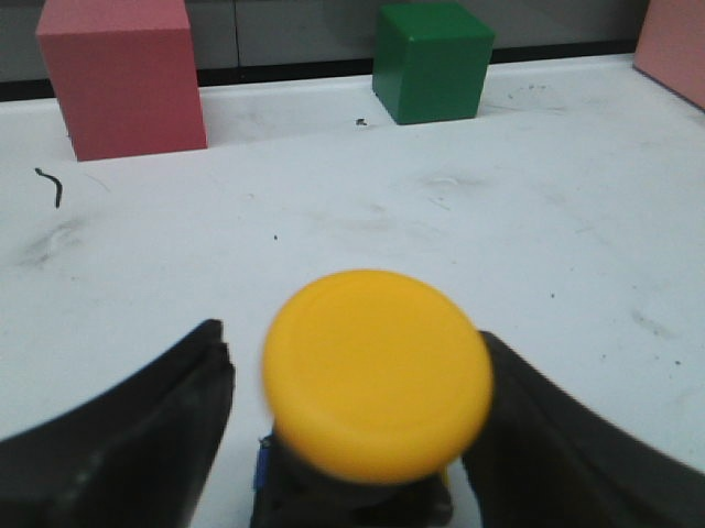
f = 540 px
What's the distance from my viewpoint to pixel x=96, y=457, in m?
0.072 m
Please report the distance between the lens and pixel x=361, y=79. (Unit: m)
0.336 m
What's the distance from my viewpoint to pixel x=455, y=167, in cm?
26.7 cm
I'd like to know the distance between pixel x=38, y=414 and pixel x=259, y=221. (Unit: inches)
4.1 in
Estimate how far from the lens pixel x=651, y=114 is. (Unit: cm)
32.3 cm
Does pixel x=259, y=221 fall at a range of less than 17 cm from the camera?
no
